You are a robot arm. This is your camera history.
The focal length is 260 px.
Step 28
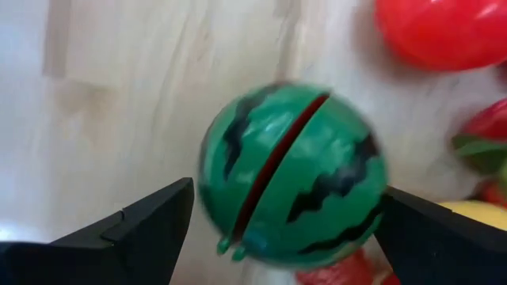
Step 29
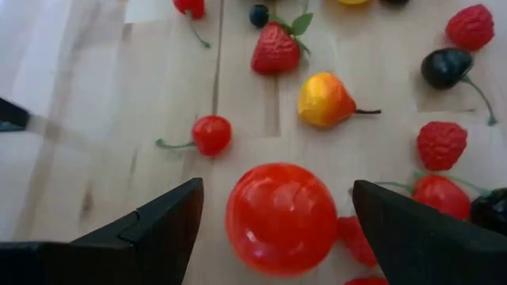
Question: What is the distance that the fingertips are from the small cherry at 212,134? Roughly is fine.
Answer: About 61 mm.

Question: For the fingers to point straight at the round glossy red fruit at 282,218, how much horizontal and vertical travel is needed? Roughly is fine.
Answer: 1 mm to the right; 11 mm down.

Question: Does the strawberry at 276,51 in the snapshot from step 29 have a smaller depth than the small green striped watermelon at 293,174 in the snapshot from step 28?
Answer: No.

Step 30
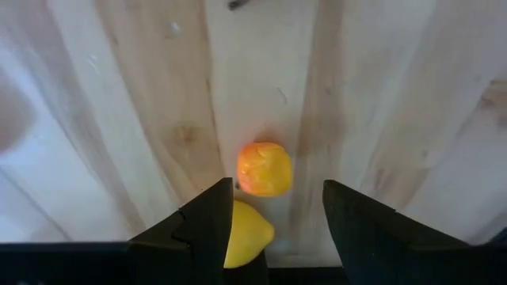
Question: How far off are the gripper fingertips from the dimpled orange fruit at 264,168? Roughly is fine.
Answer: About 23 mm.

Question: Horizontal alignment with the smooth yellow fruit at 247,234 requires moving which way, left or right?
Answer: Left.

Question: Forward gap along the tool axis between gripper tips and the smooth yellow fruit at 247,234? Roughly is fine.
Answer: About 40 mm.

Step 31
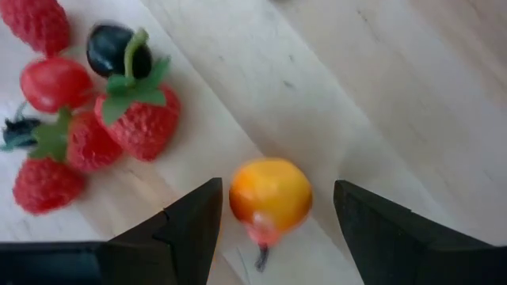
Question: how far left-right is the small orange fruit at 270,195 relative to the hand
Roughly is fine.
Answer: 5 mm to the left.

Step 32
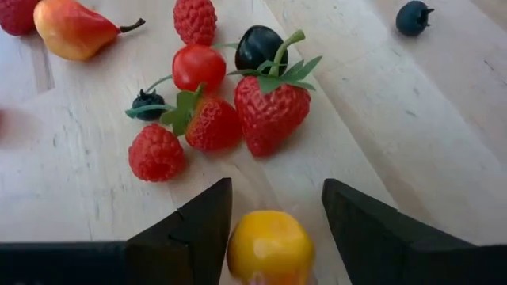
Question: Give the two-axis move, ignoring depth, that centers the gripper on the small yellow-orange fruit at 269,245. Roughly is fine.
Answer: 6 mm to the left; 1 mm down.

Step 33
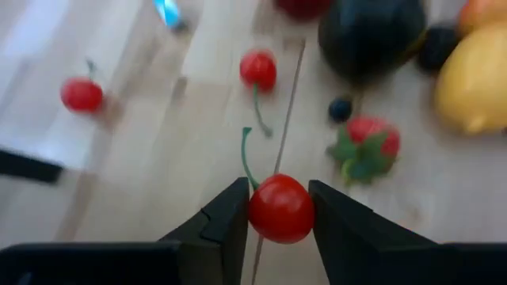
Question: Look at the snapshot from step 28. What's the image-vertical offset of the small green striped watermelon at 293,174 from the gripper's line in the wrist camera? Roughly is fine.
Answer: 25 mm up.

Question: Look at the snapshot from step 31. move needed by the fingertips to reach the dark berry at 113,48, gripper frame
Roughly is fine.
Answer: 67 mm to the left; 57 mm up; 12 mm forward.

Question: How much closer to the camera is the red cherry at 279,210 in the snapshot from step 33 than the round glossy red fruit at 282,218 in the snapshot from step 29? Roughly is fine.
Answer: 21 mm.

